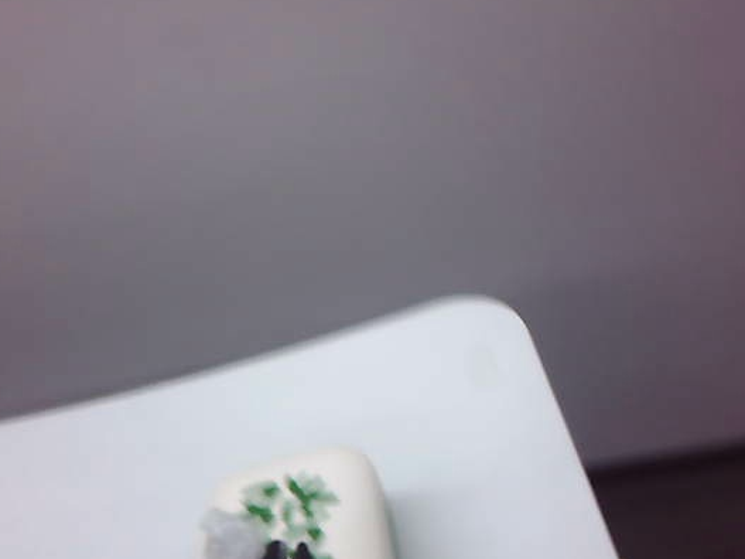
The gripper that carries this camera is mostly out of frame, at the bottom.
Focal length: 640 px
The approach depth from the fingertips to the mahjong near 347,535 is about 120 millimetres.
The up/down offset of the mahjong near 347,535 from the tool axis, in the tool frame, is 144 millimetres down.
